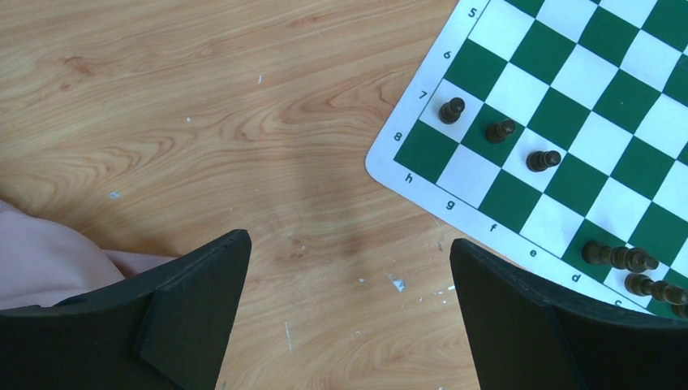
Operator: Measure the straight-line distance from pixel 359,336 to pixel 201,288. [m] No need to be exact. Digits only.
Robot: 0.19
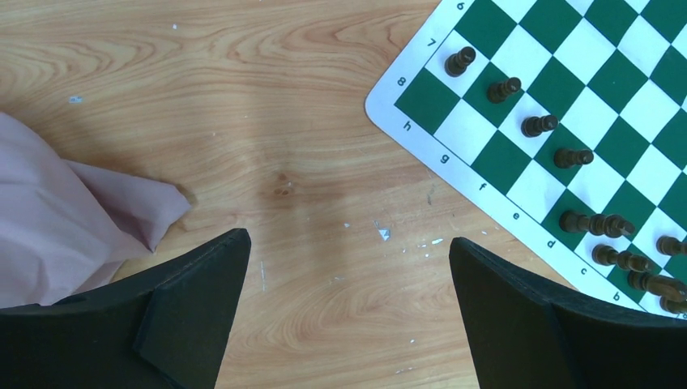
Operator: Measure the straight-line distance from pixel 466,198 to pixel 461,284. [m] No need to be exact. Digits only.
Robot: 0.15
